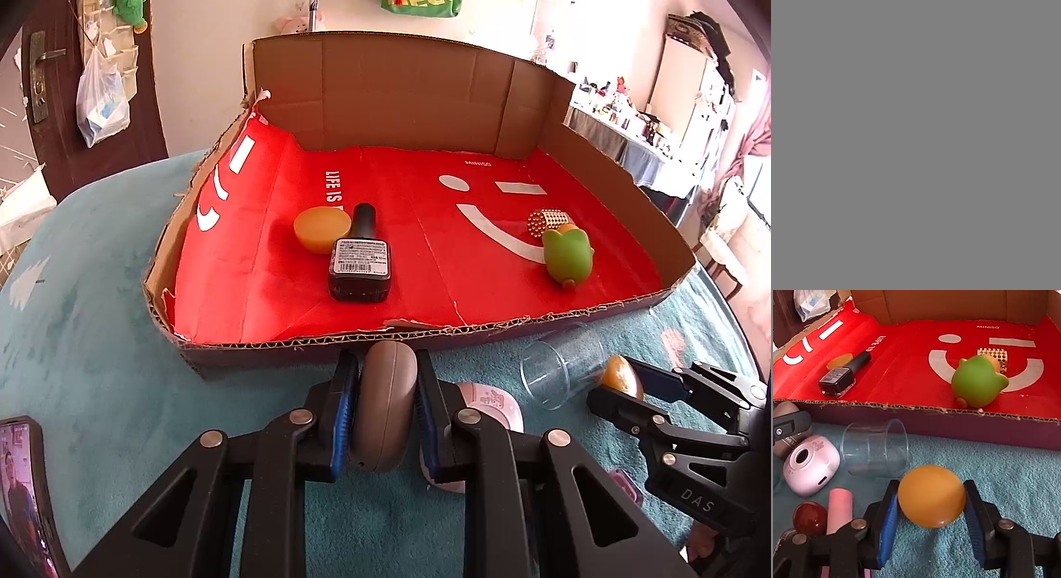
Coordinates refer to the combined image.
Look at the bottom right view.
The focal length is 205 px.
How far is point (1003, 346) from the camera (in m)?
0.24
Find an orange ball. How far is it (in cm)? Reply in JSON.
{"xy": [931, 496], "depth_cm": 10.5}
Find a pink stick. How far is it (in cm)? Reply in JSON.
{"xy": [840, 509], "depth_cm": 11.5}
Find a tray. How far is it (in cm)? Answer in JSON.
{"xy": [964, 422], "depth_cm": 12.2}
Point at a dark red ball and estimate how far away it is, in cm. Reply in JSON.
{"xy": [810, 518], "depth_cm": 10.6}
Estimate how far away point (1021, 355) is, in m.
0.22
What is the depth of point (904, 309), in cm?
31.7
